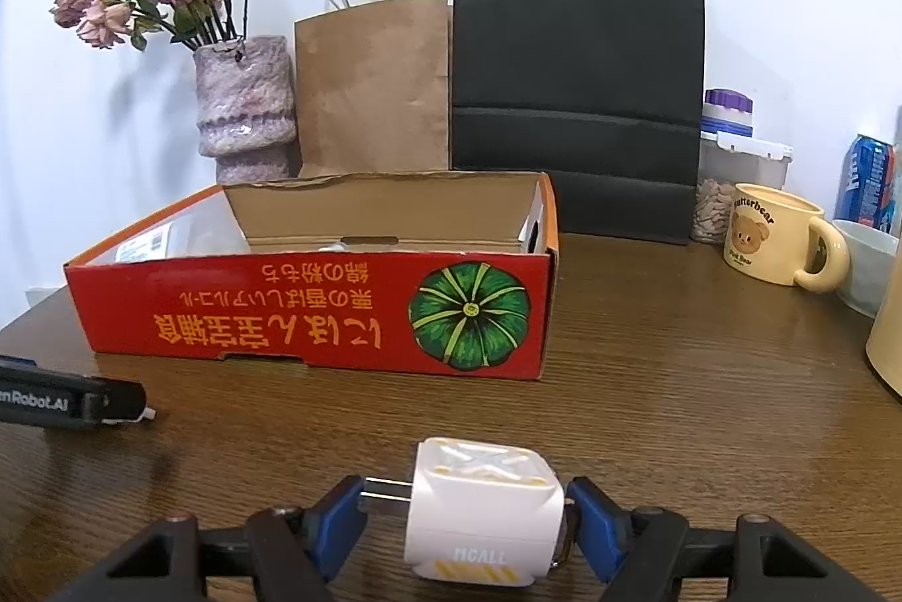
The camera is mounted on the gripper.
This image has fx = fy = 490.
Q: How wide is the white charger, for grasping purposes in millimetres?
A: ~51 millimetres
